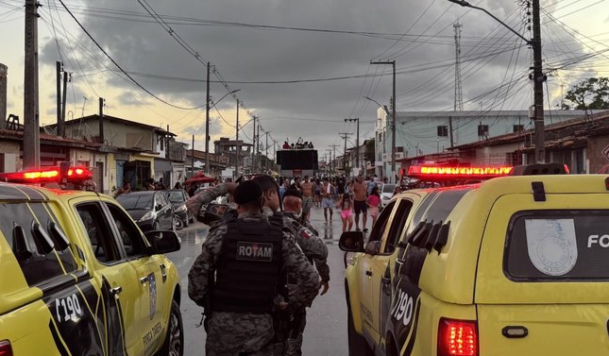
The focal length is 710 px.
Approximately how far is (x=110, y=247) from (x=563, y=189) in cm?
308

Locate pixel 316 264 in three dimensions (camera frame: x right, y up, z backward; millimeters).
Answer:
(106, -768, -6337)

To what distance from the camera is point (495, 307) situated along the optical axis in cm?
321

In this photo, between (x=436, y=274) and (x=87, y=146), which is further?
(x=87, y=146)

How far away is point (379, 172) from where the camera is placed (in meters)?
79.7

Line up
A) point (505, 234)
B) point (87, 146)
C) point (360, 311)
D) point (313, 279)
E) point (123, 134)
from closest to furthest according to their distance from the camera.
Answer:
point (505, 234) < point (313, 279) < point (360, 311) < point (87, 146) < point (123, 134)

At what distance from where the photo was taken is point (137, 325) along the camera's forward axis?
4891 millimetres

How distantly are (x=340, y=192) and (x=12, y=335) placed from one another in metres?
47.4

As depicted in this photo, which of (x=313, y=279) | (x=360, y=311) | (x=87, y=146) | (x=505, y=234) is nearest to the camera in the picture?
(x=505, y=234)

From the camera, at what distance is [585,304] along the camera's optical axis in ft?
10.7

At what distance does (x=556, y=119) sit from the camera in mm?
69527

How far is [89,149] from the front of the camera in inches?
1462

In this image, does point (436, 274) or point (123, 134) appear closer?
point (436, 274)

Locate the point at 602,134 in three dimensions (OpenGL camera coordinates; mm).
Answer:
(10358, 1521, -25018)

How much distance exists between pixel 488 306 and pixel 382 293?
216cm

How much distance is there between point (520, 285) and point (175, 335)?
3992 millimetres

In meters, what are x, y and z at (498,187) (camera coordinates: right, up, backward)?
(0.92, -0.04, -3.43)

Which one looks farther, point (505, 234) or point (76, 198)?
point (76, 198)

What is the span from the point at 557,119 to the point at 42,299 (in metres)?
71.4

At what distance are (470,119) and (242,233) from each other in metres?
73.8

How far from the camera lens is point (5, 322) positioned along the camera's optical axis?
8.86ft

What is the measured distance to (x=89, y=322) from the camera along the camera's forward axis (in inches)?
147

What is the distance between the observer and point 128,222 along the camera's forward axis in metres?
5.59
